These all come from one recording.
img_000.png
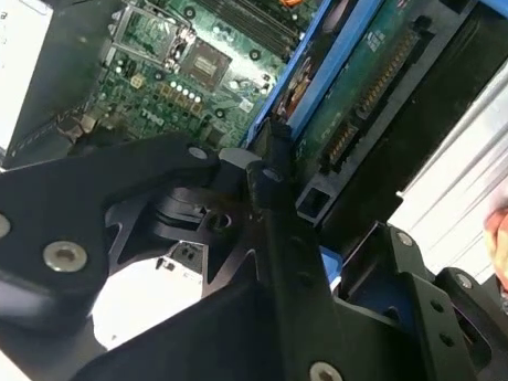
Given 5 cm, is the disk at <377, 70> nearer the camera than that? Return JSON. {"estimate": false}
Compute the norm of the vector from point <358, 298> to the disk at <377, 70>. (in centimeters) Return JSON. {"estimate_cm": 6.3}
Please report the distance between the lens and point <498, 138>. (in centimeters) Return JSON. {"estimate_cm": 46.7}
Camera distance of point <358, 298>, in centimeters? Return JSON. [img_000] {"estimate_cm": 12.0}
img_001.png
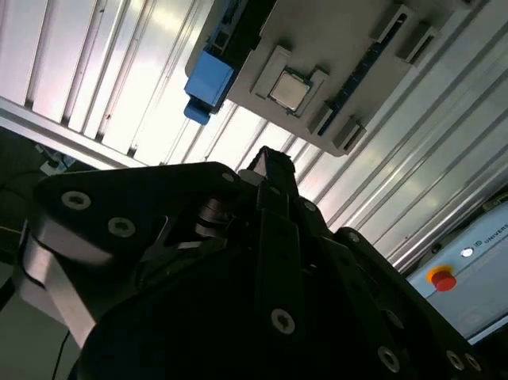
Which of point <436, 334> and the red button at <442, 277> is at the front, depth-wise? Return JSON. {"estimate": "point <436, 334>"}
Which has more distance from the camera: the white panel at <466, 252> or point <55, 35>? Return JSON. {"estimate": "white panel at <466, 252>"}
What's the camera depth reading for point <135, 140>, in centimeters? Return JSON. {"estimate_cm": 37.8}
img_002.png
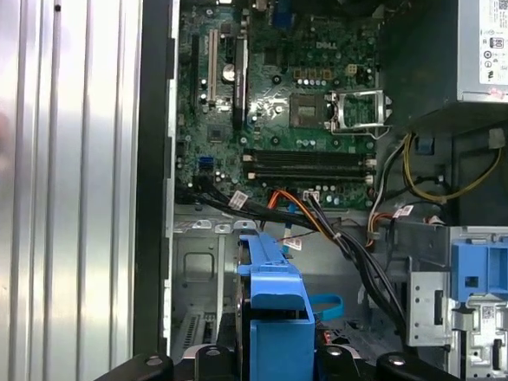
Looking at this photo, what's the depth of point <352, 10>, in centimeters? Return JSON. {"estimate_cm": 37.3}
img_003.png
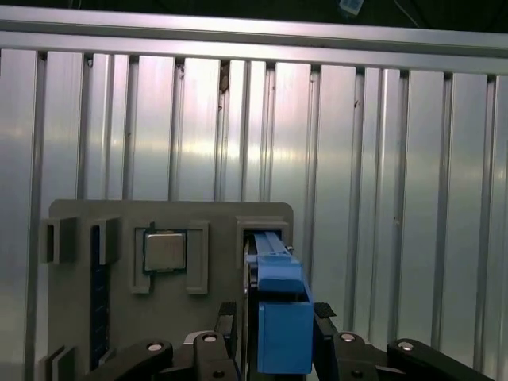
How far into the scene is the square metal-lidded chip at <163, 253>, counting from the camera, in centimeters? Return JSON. {"estimate_cm": 25.6}
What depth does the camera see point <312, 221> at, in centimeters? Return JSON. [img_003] {"estimate_cm": 27.7}
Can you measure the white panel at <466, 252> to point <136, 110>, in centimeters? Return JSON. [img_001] {"estimate_cm": 46.5}
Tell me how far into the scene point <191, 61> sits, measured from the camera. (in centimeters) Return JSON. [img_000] {"estimate_cm": 45.6}
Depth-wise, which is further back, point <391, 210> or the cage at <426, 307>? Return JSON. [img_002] {"estimate": "point <391, 210>"}
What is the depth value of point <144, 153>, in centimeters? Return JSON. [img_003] {"estimate_cm": 27.4}
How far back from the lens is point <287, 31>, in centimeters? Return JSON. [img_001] {"estimate_cm": 30.8}
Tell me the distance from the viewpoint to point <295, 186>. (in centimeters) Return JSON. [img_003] {"estimate_cm": 27.6}
